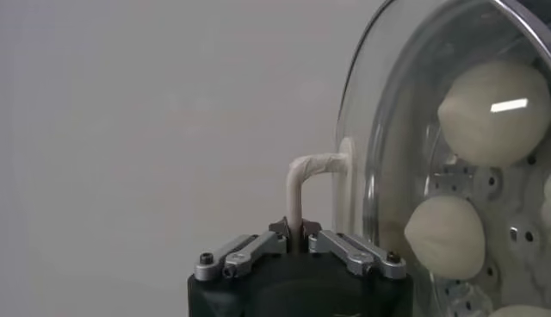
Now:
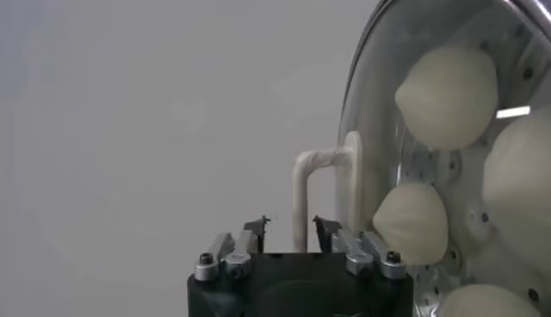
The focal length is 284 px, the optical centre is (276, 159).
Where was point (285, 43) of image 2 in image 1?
[307, 48]
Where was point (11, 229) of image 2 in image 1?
[34, 225]
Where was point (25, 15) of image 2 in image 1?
[54, 15]
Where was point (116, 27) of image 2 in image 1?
[141, 28]
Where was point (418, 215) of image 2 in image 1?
[454, 229]
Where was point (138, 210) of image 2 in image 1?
[157, 210]
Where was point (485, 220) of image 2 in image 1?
[529, 240]
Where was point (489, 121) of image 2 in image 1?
[540, 139]
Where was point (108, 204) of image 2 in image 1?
[128, 203]
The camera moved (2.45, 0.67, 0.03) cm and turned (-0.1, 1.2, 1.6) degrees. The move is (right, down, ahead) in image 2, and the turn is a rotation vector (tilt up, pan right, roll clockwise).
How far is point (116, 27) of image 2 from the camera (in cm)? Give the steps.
Match in image 1: (141, 28)
Lens distortion: small
Without the rotation = (141, 28) rotated by (0.1, -1.2, -1.6) degrees = (130, 30)
Shift in x = 130 − 116 = 14 px
Pixels from centre = 130 − 276 = -146 px
Depth = (focal length × move right − pixels from centre × move ahead) / shift = (284 × 2.45 − (-146) × 0.03) / 14 = (695.8 − (-4.38)) / 14 = 700.18 / 14 = 50.0 cm
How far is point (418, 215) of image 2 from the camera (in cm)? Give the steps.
Match in image 1: (454, 229)
Lens distortion: small
Without the rotation = (454, 229) rotated by (0.1, -1.2, -1.6) degrees = (448, 223)
Shift in x = 448 − 418 = 30 px
Pixels from centre = 448 − 276 = 172 px
Depth = (focal length × move right − pixels from centre × move ahead) / shift = (284 × 2.45 − 172 × 0.03) / 30 = (695.8 − 5.16) / 30 = 690.64 / 30 = 23.0 cm
